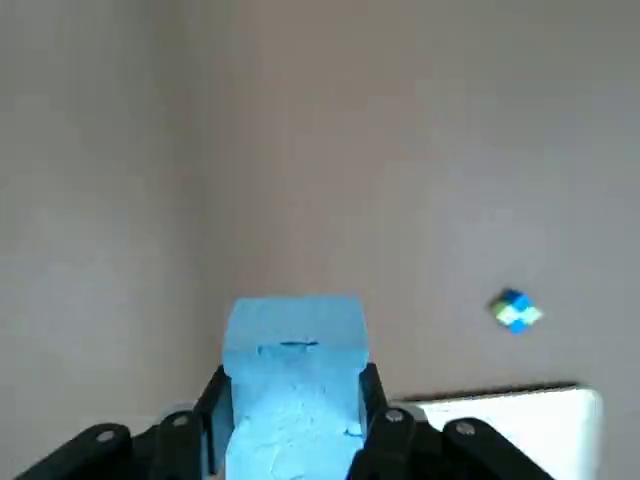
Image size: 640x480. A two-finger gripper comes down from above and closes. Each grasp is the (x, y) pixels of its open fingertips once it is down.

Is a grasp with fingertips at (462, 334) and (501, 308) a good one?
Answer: No

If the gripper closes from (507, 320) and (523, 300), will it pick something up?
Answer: No

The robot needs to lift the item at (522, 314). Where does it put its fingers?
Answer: [[498, 330], [533, 291]]

